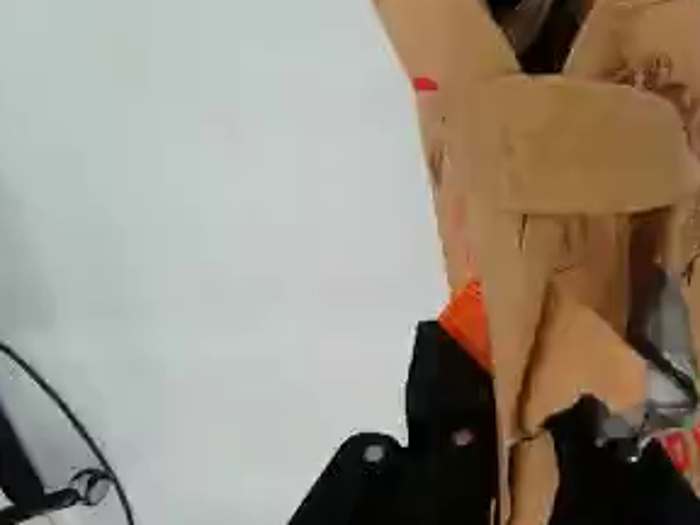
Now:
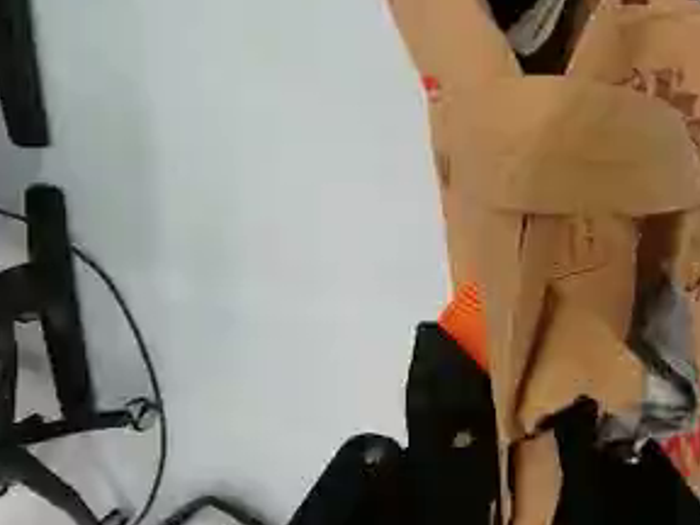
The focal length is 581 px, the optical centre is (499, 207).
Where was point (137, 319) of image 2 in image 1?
[55, 387]
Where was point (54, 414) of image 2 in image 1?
[0, 501]
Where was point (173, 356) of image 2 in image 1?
[112, 419]
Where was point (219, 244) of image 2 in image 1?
[119, 288]
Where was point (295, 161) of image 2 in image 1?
[175, 176]
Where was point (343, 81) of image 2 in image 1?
[204, 67]
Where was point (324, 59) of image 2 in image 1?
[173, 44]
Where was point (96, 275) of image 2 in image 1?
out of view
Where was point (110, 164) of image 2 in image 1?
out of view
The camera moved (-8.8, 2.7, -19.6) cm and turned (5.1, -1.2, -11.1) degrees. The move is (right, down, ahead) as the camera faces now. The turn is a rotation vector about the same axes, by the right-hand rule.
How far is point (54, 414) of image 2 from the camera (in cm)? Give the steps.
In image 1: (0, 501)
Lens distortion: too large to triangulate
Depth by eye ≈ 144.1 cm
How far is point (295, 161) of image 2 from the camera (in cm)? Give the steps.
In image 1: (175, 176)
Lens distortion: small
With the camera's turn undone = (175, 176) rotated by (-5.1, 1.2, 11.1) degrees = (199, 168)
Shift in x = 199 - 295 = -96 px
Pixels from centre = 199 - 499 = -300 px
Depth = (focal length * move right - pixels from centre * move ahead) / shift = (581 * (-8.8) - (-300) * (-19.6)) / (-96) = (-5112.8 - 5880) / (-96) = -10992.8 / (-96) = 114.5 cm
